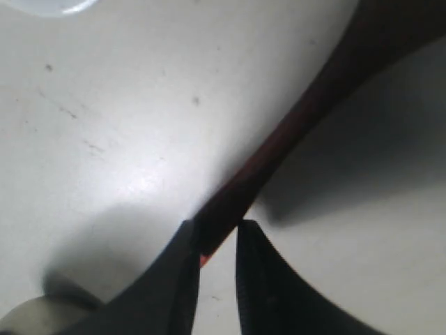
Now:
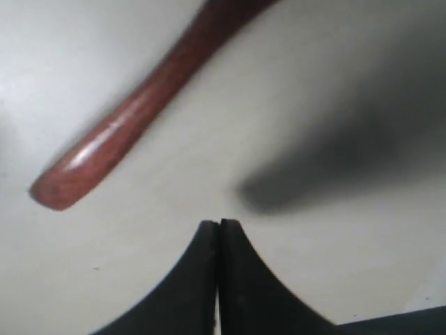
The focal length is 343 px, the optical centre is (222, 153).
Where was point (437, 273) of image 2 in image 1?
out of view
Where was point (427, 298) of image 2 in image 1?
out of view
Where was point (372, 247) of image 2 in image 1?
out of view
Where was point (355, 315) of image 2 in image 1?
out of view
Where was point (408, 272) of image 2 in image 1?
out of view
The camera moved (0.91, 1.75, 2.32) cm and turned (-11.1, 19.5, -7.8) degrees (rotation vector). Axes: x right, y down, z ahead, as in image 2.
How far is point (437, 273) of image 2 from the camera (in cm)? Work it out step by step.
Same point in image 1: out of view, so can't triangulate
Estimated depth ≈ 14.3 cm
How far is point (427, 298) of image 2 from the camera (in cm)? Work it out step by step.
Same point in image 1: out of view, so can't triangulate
Estimated depth ≈ 15.6 cm
